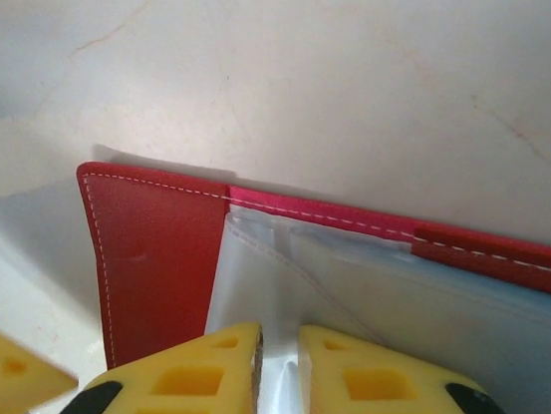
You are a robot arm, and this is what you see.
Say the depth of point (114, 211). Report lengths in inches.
4.7 inches or so.
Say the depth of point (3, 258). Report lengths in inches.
8.0 inches or so.
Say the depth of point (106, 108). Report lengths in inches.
4.4 inches or so.
